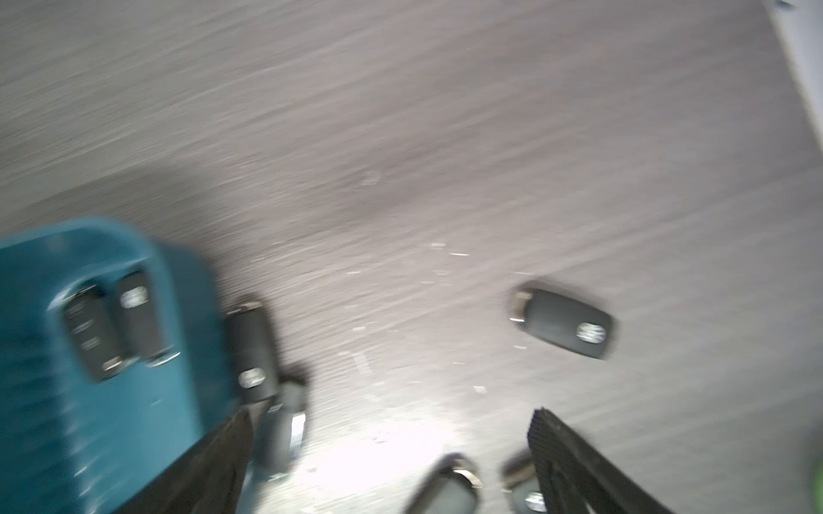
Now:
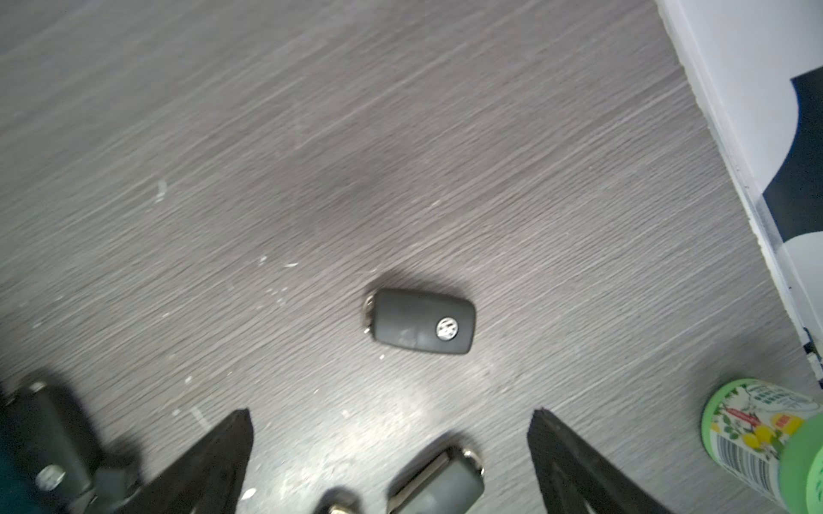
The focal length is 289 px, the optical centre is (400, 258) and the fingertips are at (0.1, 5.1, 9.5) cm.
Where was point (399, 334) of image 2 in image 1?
[548, 329]
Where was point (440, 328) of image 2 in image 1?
[583, 332]
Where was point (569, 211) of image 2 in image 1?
[704, 258]
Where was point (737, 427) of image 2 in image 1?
out of view
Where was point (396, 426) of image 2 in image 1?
[522, 412]
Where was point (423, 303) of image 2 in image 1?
[571, 307]
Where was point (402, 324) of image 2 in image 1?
[551, 321]
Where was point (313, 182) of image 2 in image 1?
[490, 193]
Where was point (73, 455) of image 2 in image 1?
[269, 365]
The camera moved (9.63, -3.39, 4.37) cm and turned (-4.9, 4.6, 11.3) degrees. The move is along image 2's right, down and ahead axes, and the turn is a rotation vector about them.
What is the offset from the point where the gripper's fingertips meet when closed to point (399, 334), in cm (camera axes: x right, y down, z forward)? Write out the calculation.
Match in image 1: (548, 329)
Lens distortion: small
Corrected for the turn = (548, 329) rotated by (4.9, -4.6, -11.3) degrees = (526, 275)
Shift in x = 526 - 399 = 127 px
Pixels from centre = 526 - 400 = 126 px
Depth = (focal length · move right - pixels from centre · move ahead) / shift = (289 · 9.63 - 126 · 4.37) / 127 = (2783.07 - 550.62) / 127 = 2232.45 / 127 = 17.6 cm
Right of the camera ≈ 0.0 cm
Down from the camera ≈ 4.3 cm
Offset = (right, down, depth) - fingertips = (0.0, 4.3, 17.6) - (0.1, 5.1, 9.5) = (-0.1, -0.8, 8.1) cm
Between the fingers? no
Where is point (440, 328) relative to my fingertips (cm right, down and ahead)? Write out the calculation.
Match in image 1: (583, 332)
Lens distortion: small
Corrected for the turn = (583, 332) rotated by (4.9, -4.6, -11.3) degrees = (558, 271)
Shift in x = 558 - 440 = 118 px
Pixels from centre = 558 - 400 = 158 px
Depth = (focal length · move right - pixels from centre · move ahead) / shift = (289 · 9.63 - 158 · 4.37) / 118 = (2783.07 - 690.46) / 118 = 2092.61 / 118 = 17.7 cm
Right of the camera ≈ 2.5 cm
Down from the camera ≈ 4.0 cm
Offset = (right, down, depth) - fingertips = (2.5, 4.0, 17.7) - (0.1, 5.1, 9.5) = (2.4, -1.1, 8.2) cm
Between the fingers? no
